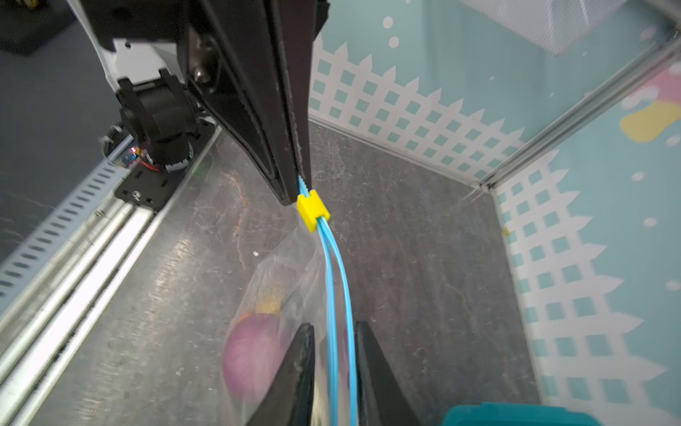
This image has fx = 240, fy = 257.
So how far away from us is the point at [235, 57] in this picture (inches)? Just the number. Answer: 3.2
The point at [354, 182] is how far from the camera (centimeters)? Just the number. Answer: 53.8
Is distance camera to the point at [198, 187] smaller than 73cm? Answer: yes
